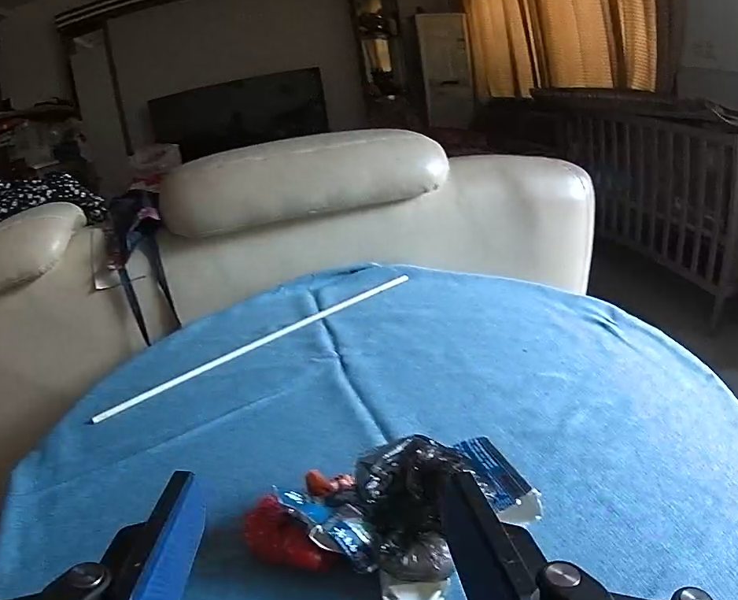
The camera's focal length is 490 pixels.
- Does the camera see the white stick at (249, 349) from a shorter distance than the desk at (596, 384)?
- No
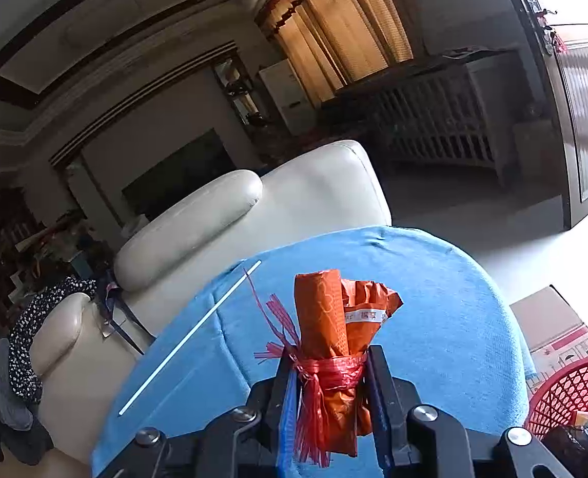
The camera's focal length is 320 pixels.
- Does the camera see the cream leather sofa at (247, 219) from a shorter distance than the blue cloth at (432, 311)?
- No
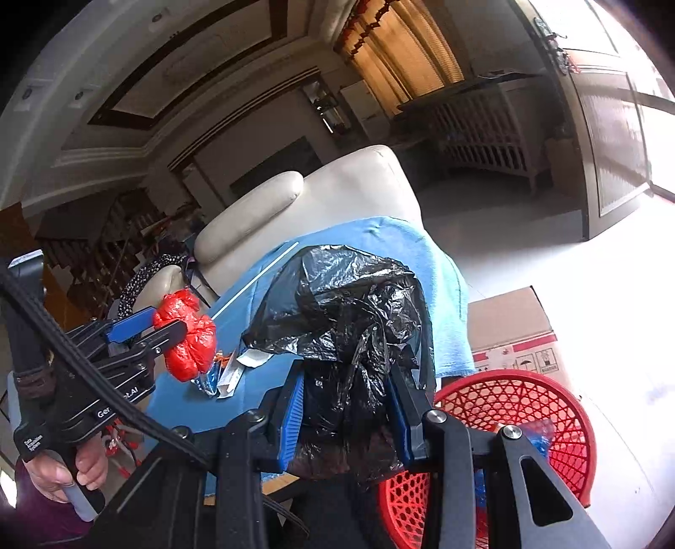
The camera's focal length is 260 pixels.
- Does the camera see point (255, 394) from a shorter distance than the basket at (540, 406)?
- No
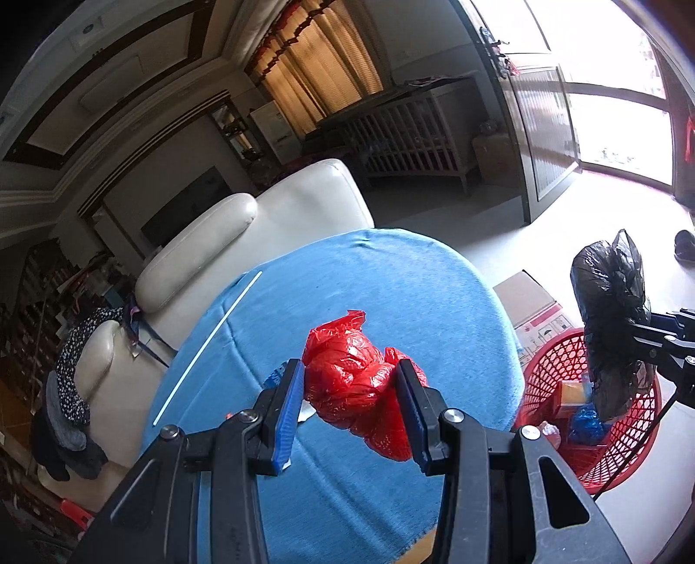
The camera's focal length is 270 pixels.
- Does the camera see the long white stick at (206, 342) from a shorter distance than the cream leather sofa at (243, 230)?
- Yes
